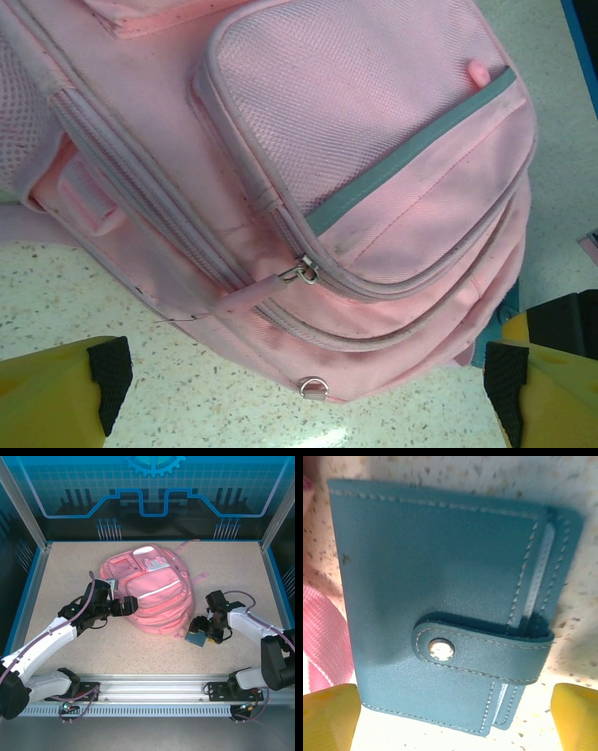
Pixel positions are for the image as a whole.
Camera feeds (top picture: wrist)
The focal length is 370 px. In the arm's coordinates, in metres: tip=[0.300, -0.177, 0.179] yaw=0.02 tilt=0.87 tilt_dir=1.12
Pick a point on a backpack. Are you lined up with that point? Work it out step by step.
Backpack: pixel (374, 121)
Spot straight below the gripper: (217, 342)
Error right in the picture ≈ 0.060 m
Error up in the picture ≈ 0.106 m
Picture right, in the arm's axes = (cos(yaw), sin(yaw)) = (cos(0.02), sin(0.02)) = (1.000, 0.020)
Picture up, in the arm's axes = (-sin(yaw), cos(yaw)) = (-0.020, 1.000)
Move = error right × picture right + error up × picture up = 0.060 × (1.000, 0.020) + 0.106 × (-0.020, 1.000) = (0.058, 0.107) m
Goal = tip + move = (0.300, -0.177) + (0.058, 0.107) = (0.358, -0.070) m
Distance to move = √(0.058² + 0.107²) = 0.122 m
Lined up (within 0.02 m)? 0.122 ≥ 0.02, so no
